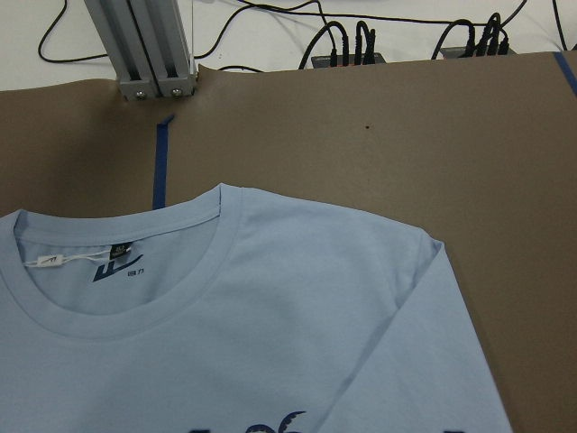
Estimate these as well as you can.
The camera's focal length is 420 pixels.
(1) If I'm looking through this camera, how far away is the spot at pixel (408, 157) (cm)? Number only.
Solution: 36.7
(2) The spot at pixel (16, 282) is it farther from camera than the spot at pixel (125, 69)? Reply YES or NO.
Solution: NO
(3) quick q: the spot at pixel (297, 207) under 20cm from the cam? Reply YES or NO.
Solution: NO
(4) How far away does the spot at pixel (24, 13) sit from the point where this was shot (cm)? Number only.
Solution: 60.3
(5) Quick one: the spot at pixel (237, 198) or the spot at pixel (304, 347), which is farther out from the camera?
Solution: spot at pixel (237, 198)
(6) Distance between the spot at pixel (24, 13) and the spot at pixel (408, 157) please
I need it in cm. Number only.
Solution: 59.7
